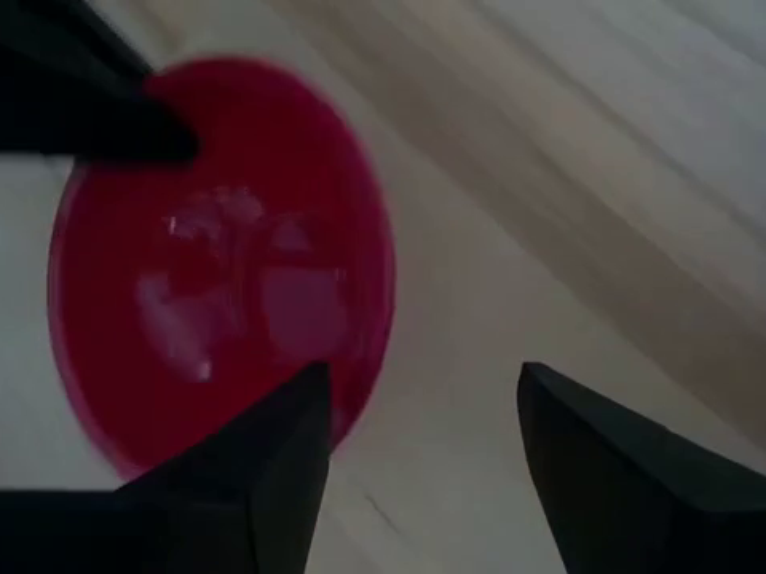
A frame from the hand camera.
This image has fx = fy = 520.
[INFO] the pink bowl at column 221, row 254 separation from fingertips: 3.2 inches
